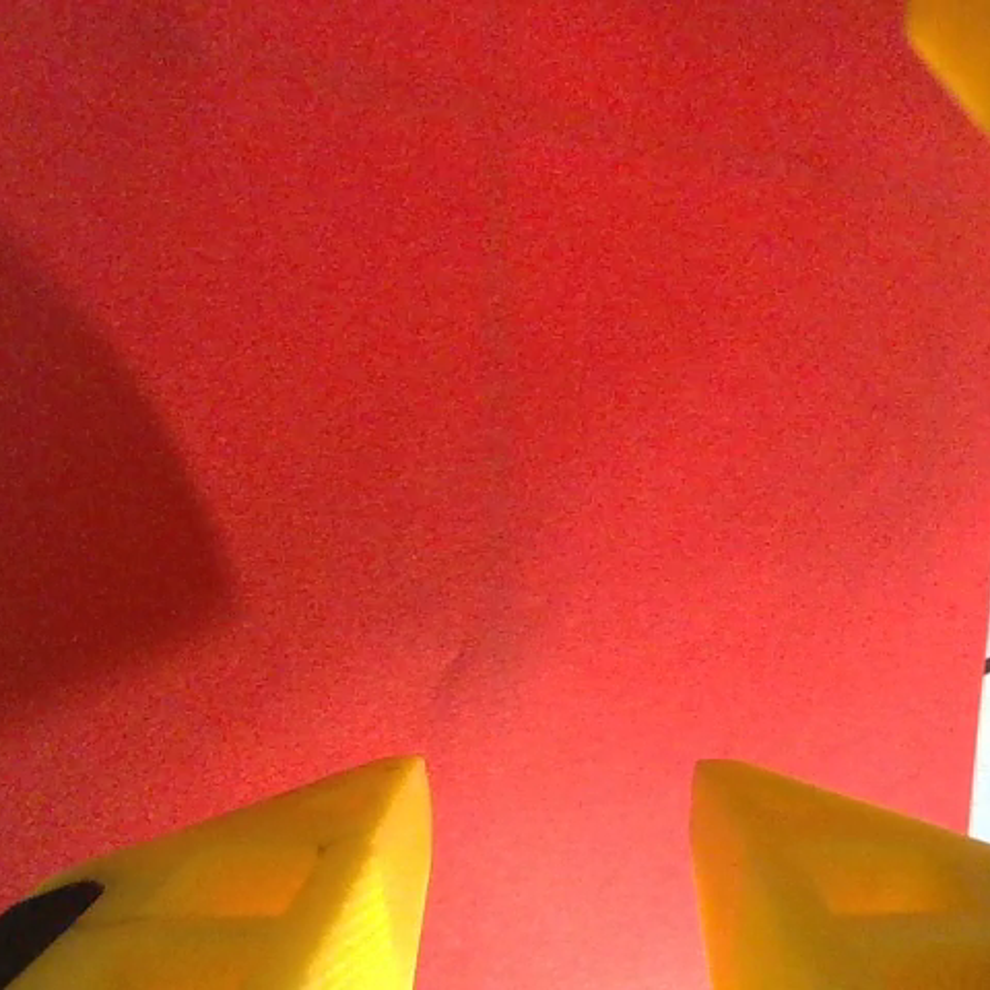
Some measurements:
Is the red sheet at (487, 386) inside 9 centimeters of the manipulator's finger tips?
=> Yes
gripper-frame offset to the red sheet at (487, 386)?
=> Left by 0.9 centimeters, then up by 3.9 centimeters, then forward by 3.1 centimeters
